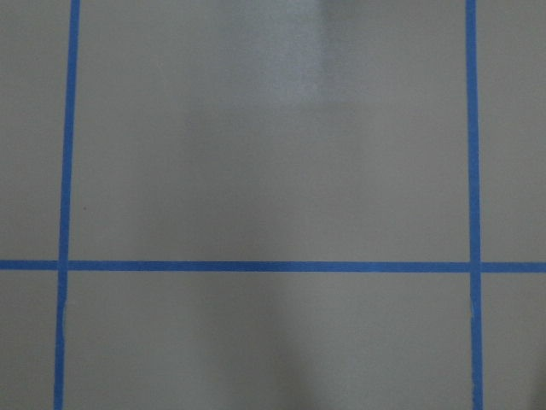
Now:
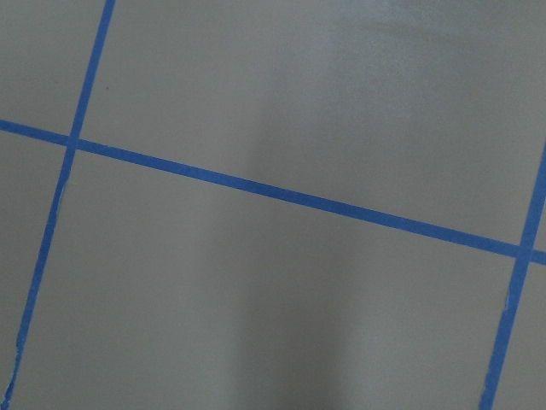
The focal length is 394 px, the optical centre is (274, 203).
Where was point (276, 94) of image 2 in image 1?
[241, 181]
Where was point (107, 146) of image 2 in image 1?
[98, 261]
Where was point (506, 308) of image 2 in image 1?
[473, 315]
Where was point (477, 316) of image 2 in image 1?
[452, 327]
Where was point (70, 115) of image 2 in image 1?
[54, 241]
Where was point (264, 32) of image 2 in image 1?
[216, 130]
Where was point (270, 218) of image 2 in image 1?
[263, 289]
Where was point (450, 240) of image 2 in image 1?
[415, 271]
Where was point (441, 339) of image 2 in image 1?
[429, 354]
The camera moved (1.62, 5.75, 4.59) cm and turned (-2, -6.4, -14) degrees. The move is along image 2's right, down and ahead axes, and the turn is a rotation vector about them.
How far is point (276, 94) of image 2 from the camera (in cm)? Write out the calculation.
Same point in image 1: (241, 181)
Lens distortion: small
Without the rotation = (241, 181) rotated by (2, 6.4, 14) degrees = (293, 165)
Shift in y = 165 - 94 = 71 px
Pixels from centre = 165 - 203 = -38 px
Depth = (focal length × move down - pixels from centre × move ahead) / shift = (394 × 5.75 - (-38) × 4.59) / 71 = (2265.5 - (-174.42)) / 71 = 2439.92 / 71 = 34.4 cm
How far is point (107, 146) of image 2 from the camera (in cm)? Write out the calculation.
Same point in image 1: (98, 261)
Lens distortion: small
Without the rotation = (98, 261) rotated by (2, 6.4, 14) degrees = (142, 208)
Shift in y = 208 - 146 = 62 px
Pixels from centre = 208 - 203 = 5 px
Depth = (focal length × move down - pixels from centre × move ahead) / shift = (394 × 5.75 - 5 × 4.59) / 62 = (2265.5 - 22.95) / 62 = 2242.55 / 62 = 36.2 cm
